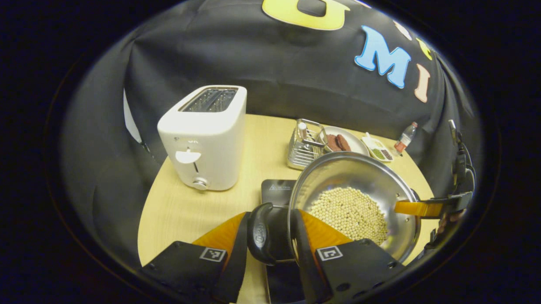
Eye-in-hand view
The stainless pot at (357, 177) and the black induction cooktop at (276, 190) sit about 165 millimeters from each other.
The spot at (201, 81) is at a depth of 391 millimeters.
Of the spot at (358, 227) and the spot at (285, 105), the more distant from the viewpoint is the spot at (285, 105).
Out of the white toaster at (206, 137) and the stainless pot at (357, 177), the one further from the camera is the stainless pot.
